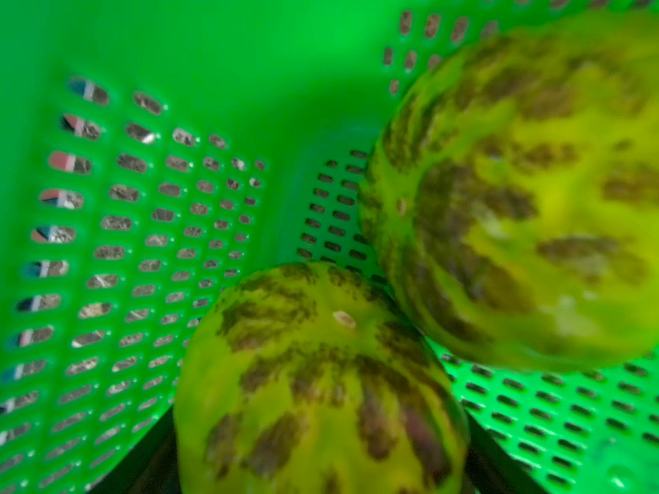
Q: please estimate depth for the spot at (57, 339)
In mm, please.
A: It's 62 mm away.
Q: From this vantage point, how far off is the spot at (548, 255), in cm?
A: I'd estimate 4.7 cm.
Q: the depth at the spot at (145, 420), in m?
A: 0.098 m or so.
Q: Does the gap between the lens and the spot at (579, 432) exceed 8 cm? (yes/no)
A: yes
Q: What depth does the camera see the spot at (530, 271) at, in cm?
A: About 4.8 cm.
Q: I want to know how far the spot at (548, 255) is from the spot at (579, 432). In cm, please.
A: Close to 10.7 cm.
